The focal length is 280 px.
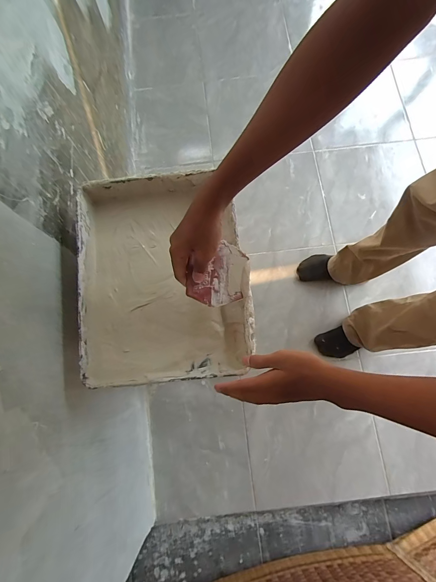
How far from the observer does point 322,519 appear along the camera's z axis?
0.867m

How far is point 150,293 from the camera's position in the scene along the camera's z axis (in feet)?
1.632

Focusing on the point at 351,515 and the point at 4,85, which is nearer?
the point at 4,85

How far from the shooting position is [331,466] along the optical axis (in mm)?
846

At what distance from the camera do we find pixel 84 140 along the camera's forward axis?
0.651m

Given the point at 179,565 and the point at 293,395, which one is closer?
the point at 293,395

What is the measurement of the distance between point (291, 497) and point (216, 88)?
4.936ft

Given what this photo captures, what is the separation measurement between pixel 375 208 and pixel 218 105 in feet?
2.462

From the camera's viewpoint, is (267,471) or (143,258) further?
(267,471)

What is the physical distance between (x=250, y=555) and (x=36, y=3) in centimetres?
141.1

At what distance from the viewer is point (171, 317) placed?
483 millimetres

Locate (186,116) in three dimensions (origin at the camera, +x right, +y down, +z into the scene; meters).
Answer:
(-0.132, -0.720, 1.167)

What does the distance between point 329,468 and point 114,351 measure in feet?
2.501

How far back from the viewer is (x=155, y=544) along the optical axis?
0.842 m

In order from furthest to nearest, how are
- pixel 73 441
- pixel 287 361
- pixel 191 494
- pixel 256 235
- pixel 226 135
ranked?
pixel 226 135
pixel 256 235
pixel 191 494
pixel 73 441
pixel 287 361

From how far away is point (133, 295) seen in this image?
498 mm

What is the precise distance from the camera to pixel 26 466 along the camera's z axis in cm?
35.8

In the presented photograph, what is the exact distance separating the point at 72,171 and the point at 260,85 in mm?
988

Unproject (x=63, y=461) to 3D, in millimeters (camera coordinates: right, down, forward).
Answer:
(-243, 267, 442)

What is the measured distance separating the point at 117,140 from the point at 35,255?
62.2 cm

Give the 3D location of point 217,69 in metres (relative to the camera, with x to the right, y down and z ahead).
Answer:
(-0.003, -0.941, 1.198)

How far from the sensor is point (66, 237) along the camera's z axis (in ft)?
1.754

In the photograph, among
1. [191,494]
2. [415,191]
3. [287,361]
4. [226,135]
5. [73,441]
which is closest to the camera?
[287,361]
